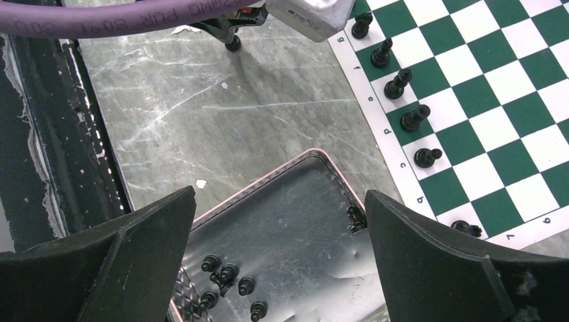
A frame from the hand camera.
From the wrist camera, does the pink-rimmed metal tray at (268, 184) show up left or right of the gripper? For alignment with the pink-rimmed metal tray at (268, 184), the direction of travel is left.
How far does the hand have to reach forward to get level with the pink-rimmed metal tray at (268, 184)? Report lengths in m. Along where the gripper points, the separation between its tips and the pink-rimmed metal tray at (268, 184) is 0.084 metres.
